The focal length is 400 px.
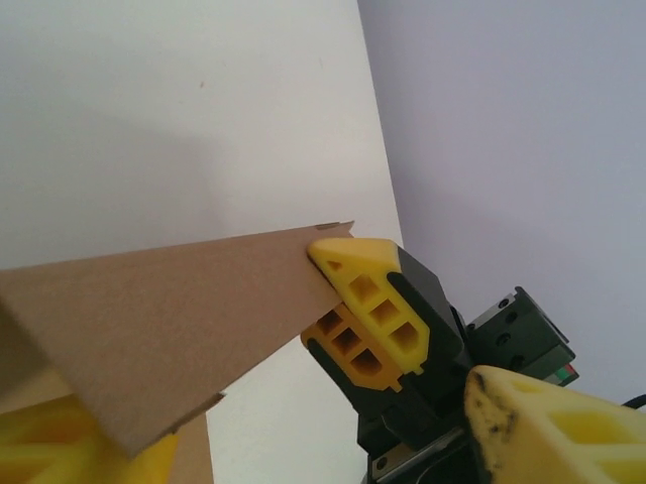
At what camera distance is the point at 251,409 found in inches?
12.30

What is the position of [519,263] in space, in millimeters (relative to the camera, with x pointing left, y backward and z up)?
(-311, -613, -34)

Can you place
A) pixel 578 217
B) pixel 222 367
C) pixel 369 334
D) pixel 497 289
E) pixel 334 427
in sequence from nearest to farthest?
pixel 222 367
pixel 369 334
pixel 334 427
pixel 578 217
pixel 497 289

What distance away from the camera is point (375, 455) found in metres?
0.191

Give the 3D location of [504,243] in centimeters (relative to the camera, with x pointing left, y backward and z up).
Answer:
(-28.8, -61.4, -0.2)

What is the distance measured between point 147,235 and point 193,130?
0.284 feet

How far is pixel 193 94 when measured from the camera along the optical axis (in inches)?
11.30

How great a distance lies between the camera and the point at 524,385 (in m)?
0.077

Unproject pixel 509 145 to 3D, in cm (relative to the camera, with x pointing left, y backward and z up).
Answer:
(-27.3, -56.7, 13.9)

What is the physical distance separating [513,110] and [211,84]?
437 millimetres

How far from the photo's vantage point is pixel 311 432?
379mm

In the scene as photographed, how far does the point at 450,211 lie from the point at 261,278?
567 millimetres

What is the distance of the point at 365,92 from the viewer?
55.4cm

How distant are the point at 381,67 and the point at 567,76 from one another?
0.257 m

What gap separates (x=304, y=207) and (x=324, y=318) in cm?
23.6

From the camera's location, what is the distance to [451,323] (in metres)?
0.159

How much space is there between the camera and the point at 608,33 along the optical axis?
48.3cm

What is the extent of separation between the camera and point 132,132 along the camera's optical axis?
0.243 meters

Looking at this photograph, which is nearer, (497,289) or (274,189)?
(274,189)

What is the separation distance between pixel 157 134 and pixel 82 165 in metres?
0.057

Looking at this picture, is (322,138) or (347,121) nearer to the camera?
(322,138)

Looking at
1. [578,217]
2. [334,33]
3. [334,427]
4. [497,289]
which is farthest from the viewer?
[497,289]
